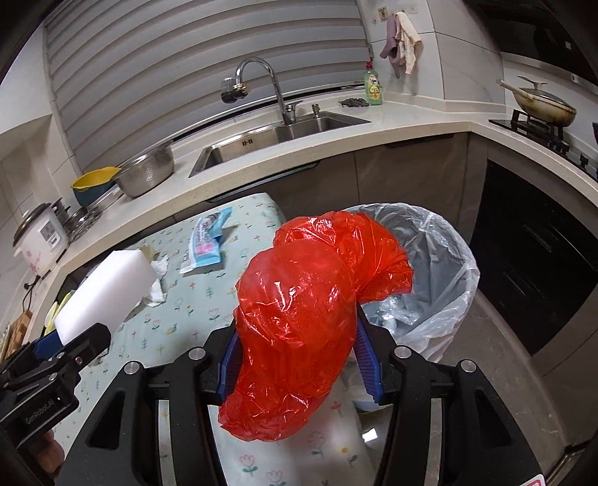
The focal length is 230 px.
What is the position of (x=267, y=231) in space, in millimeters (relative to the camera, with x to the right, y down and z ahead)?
(-57, -34, 395)

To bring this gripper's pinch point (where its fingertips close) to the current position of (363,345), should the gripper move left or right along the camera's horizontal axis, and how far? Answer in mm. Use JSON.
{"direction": "right", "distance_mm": 24}

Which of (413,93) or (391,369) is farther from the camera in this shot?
(413,93)

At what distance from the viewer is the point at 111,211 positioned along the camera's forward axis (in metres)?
0.651

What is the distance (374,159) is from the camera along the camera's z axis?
588mm

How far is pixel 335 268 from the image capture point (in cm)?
10.2

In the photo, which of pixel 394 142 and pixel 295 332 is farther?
pixel 394 142

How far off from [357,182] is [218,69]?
82.6cm

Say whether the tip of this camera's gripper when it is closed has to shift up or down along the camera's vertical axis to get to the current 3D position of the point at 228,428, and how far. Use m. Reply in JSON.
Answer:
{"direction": "down", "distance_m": 0.058}

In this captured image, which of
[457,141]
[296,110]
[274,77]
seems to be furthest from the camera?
[296,110]

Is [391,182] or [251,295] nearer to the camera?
[251,295]

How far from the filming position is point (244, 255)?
0.360 meters

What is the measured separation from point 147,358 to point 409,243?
461mm

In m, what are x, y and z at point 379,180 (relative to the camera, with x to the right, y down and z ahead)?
(0.232, -0.208, 0.636)

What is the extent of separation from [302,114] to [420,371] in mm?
1098

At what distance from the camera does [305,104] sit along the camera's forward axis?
2.982ft

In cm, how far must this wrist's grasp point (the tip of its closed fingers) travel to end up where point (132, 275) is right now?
12.8

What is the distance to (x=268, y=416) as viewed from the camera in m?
0.089

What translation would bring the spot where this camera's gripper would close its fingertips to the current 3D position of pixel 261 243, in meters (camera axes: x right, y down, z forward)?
(-0.064, -0.050, 0.245)

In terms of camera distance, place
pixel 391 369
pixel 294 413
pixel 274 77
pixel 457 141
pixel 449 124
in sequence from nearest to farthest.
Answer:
pixel 391 369 → pixel 294 413 → pixel 449 124 → pixel 457 141 → pixel 274 77

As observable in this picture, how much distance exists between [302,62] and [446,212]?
0.937 m

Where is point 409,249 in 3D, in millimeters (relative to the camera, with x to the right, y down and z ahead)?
(202, -4, 395)

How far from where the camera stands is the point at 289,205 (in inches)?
24.03

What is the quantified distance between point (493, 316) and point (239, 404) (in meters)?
1.167

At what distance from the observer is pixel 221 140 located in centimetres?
91.0

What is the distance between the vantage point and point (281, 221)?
1.413ft

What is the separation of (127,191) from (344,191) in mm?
720
